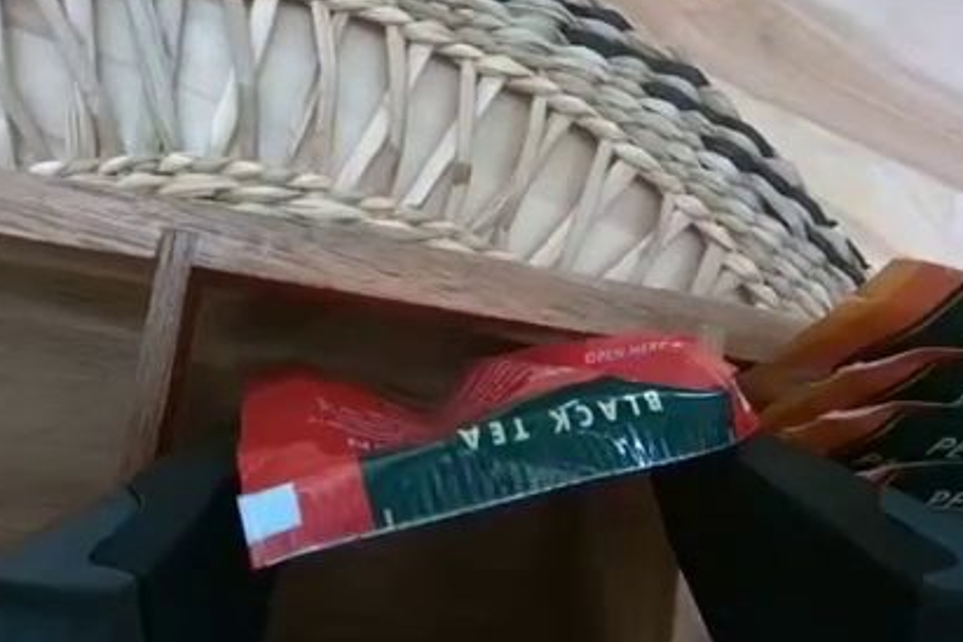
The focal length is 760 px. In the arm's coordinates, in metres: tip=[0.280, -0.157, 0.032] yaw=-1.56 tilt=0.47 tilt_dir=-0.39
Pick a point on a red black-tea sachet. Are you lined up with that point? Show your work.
Red black-tea sachet: pixel (483, 441)
Going straight down, the gripper lands at: (475, 412)
Gap right in the picture ≈ -0.010 m
Gap up in the picture ≈ 0.001 m
Picture right, in the arm's axes = (cos(yaw), sin(yaw)) = (cos(-1.56), sin(-1.56)) = (0.011, -1.000)
Picture up, in the arm's axes = (-sin(yaw), cos(yaw)) = (1.000, 0.011)
Move = gap right × picture right + gap up × picture up = -0.010 × (0.011, -1.000) + 0.001 × (1.000, 0.011) = (0.001, 0.010) m
Target = tip + move = (0.280, -0.157) + (0.001, 0.010) = (0.281, -0.147) m
Distance to move = √(0.001² + 0.010²) = 0.010 m
Lined up (within 0.02 m)? 0.010 < 0.02, so yes
